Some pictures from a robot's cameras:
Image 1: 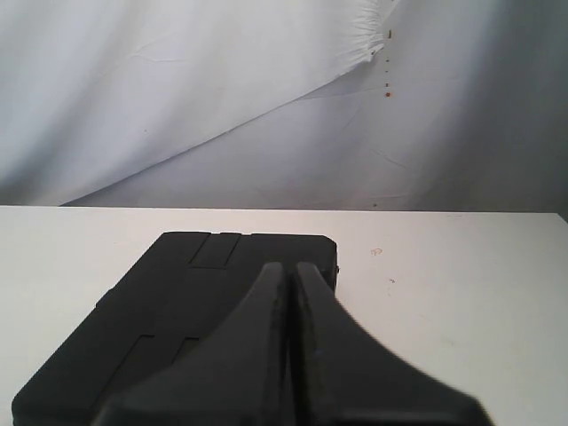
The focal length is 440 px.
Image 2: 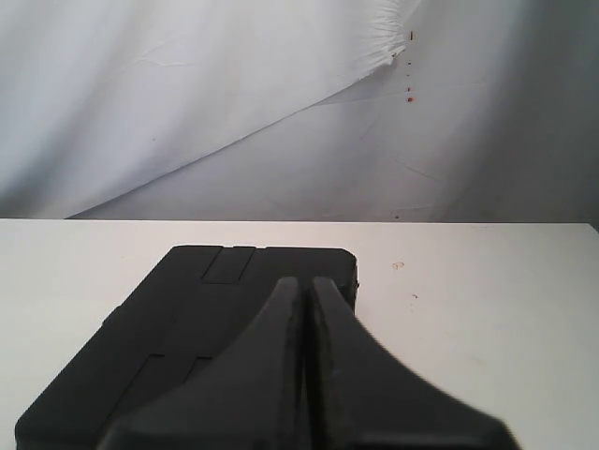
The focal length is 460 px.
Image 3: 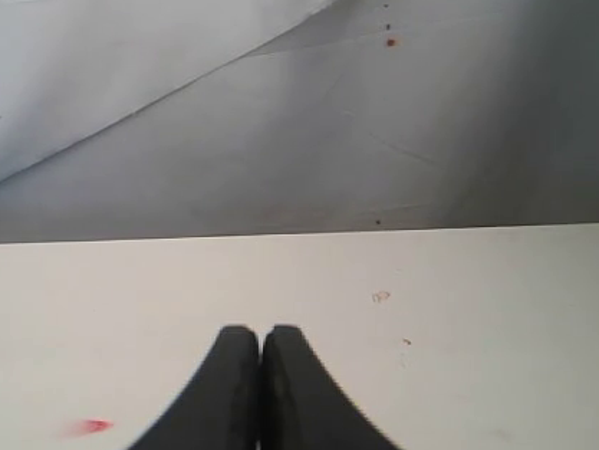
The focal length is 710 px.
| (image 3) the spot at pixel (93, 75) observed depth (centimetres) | 88.6 |
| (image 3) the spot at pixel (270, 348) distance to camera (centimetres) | 10.7 |
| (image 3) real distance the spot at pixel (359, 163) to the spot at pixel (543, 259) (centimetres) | 35.6 |
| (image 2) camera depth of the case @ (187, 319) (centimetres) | 40.7 |
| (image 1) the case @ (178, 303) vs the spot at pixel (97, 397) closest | spot at pixel (97, 397) |
